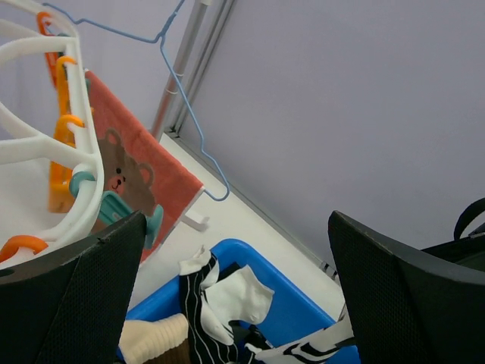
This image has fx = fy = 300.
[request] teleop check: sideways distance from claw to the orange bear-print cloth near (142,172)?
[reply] It comes to 6.0 in left.
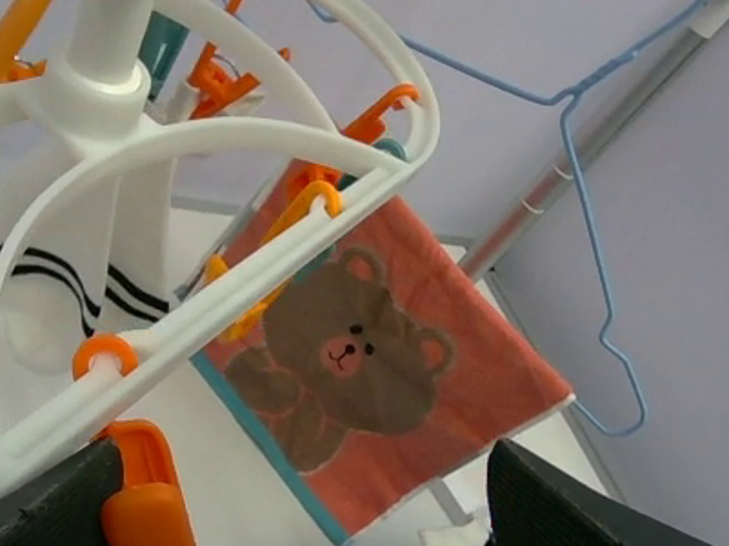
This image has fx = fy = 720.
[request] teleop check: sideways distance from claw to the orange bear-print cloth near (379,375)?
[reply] It comes to 2.0 in right.
